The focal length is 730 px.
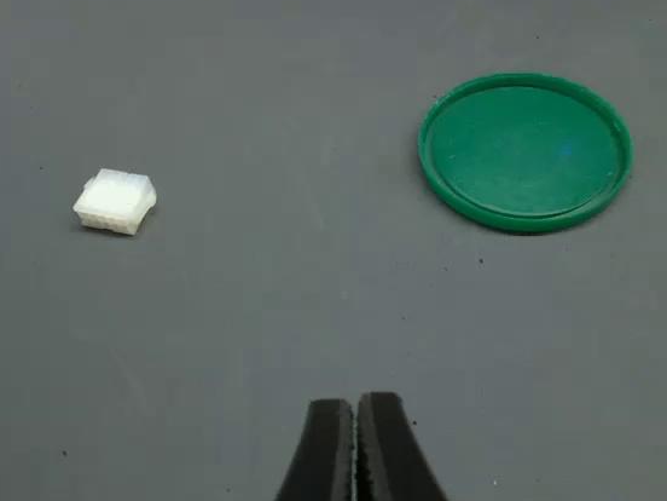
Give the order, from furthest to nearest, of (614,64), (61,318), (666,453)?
1. (614,64)
2. (61,318)
3. (666,453)

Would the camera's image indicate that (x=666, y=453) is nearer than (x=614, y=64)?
Yes

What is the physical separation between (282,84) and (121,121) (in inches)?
3.04

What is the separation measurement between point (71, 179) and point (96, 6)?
12.8cm

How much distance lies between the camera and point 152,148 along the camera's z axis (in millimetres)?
331

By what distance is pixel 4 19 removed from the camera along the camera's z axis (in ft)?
1.310

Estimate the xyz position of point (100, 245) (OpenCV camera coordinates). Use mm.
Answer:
(-95, -2, 299)

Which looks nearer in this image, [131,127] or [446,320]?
[446,320]

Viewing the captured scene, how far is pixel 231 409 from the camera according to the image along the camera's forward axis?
0.822ft

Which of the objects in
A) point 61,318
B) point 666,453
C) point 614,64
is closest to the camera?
point 666,453

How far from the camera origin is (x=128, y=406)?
10.03 inches

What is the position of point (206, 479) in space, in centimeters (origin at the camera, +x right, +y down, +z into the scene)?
(-4.1, 7.4, 23.7)

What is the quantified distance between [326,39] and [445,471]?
0.224 metres

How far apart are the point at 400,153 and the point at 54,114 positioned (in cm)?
16.6

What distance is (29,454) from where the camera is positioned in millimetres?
247

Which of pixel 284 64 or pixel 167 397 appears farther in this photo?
pixel 284 64

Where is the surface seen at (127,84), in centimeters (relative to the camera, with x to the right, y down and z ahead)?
(-10.1, -8.1, 35.9)

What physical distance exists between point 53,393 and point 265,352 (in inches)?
2.98

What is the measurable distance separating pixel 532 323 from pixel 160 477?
137 mm

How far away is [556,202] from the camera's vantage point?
0.947 feet

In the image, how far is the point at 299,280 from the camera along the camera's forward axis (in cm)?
28.1

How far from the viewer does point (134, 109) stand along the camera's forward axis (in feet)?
1.140

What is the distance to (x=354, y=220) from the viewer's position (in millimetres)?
296
